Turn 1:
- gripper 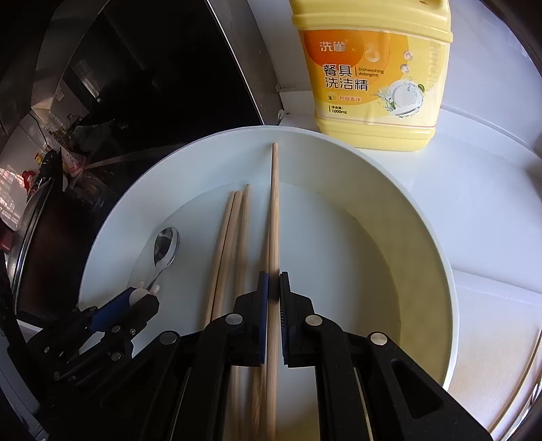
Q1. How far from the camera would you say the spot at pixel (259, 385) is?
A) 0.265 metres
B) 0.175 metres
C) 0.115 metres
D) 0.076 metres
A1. C

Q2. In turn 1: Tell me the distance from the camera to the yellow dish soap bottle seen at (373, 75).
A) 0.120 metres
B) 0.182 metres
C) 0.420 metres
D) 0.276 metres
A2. A

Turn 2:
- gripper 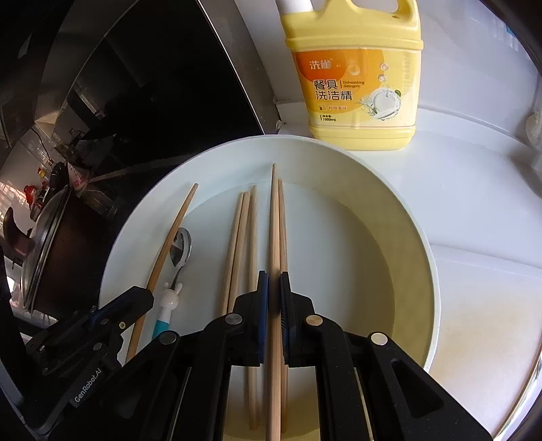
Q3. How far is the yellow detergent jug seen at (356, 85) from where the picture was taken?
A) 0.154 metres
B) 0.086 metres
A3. A

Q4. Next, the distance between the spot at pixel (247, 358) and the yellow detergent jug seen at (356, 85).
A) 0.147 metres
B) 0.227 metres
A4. B

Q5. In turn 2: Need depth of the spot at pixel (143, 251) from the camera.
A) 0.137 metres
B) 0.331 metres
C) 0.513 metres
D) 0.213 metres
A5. D

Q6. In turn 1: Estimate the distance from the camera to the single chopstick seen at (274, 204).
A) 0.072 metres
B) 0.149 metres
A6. B

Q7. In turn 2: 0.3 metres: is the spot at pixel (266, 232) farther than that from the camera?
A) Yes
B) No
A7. B

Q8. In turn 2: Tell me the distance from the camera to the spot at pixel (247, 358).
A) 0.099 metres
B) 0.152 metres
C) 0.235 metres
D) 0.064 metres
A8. D

